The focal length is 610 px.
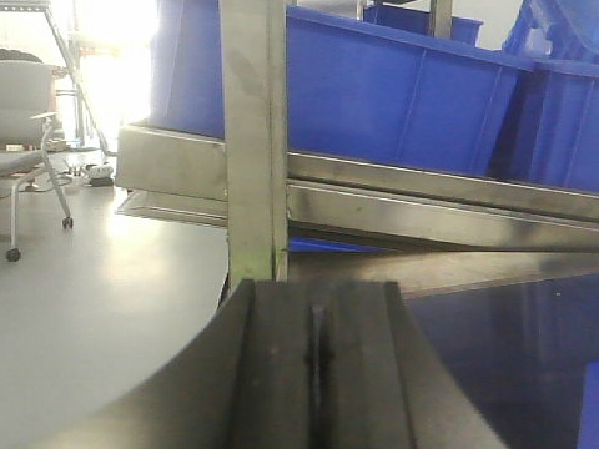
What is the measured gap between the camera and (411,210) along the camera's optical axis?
66.3cm

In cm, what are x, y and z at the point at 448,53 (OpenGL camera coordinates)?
(17.8, 20.5, -72.7)

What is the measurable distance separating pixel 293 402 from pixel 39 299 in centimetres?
225.4

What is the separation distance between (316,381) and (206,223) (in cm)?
60.1

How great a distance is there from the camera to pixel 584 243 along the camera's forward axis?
0.688 m

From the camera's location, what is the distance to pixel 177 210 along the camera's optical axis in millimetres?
683

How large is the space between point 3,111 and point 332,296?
2945mm

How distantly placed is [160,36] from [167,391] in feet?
2.136

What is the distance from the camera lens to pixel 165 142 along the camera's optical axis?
658 mm

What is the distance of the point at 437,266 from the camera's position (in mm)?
629

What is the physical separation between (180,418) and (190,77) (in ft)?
2.127

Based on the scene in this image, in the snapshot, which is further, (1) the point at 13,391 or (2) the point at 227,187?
(1) the point at 13,391

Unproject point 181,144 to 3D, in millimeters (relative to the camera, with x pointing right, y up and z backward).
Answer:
(-126, 86, -658)

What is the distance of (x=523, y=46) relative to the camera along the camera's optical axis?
2.884 feet

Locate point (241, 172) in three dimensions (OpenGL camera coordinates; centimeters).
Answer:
(-5.8, 5.2, -62.2)

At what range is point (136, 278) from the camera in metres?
2.315

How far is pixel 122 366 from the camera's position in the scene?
5.725ft

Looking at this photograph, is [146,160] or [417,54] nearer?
[146,160]

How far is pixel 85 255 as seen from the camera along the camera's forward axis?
8.331 feet

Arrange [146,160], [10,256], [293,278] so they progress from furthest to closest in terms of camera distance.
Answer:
[10,256] > [146,160] > [293,278]

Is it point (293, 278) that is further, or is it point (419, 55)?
point (419, 55)

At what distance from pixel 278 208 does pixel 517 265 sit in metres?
0.252

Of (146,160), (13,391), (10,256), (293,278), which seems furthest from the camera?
(10,256)
